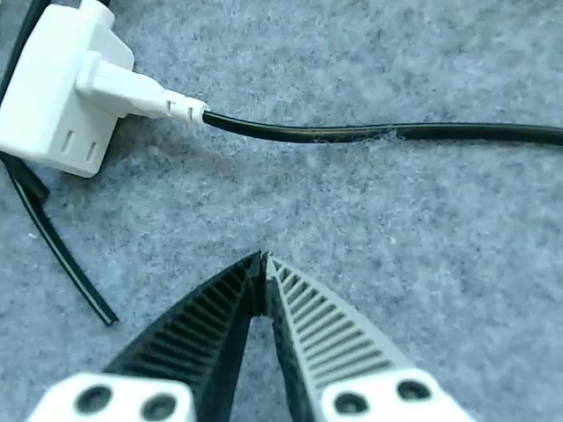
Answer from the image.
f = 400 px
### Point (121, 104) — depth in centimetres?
about 12.3cm

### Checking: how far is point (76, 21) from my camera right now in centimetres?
about 12.0cm

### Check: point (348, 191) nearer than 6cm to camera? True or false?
false

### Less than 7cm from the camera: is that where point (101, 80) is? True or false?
false

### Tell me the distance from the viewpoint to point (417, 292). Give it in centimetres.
about 12.2cm

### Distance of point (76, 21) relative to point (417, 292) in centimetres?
about 13.2cm

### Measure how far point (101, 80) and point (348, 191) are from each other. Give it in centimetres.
about 8.3cm

